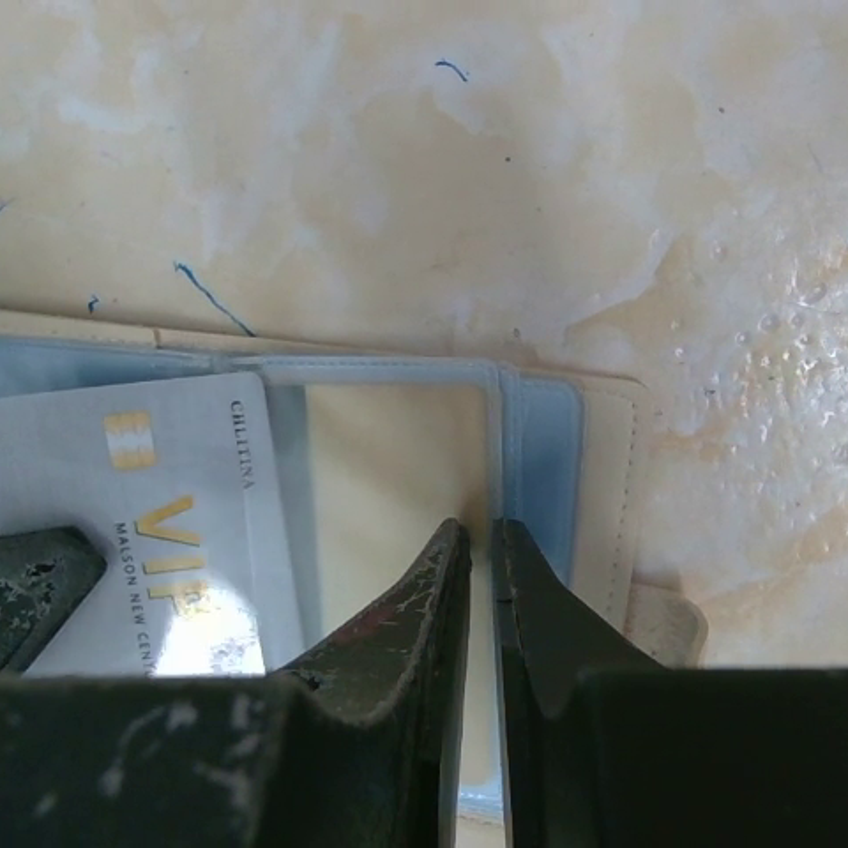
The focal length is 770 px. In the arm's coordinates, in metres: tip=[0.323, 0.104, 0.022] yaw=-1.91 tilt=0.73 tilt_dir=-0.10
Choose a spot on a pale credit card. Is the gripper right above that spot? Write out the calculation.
Pale credit card: pixel (136, 463)
Spot straight below the gripper: (493, 521)
Error right in the image ≈ -0.072 m
Error up in the image ≈ 0.011 m
Image right, in the arm's axes = (cos(yaw), sin(yaw)) = (cos(-1.91), sin(-1.91)) = (-0.333, -0.943)
Image up, in the arm's axes = (-sin(yaw), cos(yaw)) = (0.943, -0.333)
Move = error right × image right + error up × image up = -0.072 × (-0.333, -0.943) + 0.011 × (0.943, -0.333) = (0.034, 0.064) m
New position = tip + move = (0.323, 0.104) + (0.034, 0.064) = (0.357, 0.168) m
Distance to move = √(0.034² + 0.064²) = 0.072 m
Lined up (within 0.02 m)? 0.072 ≥ 0.02, so no
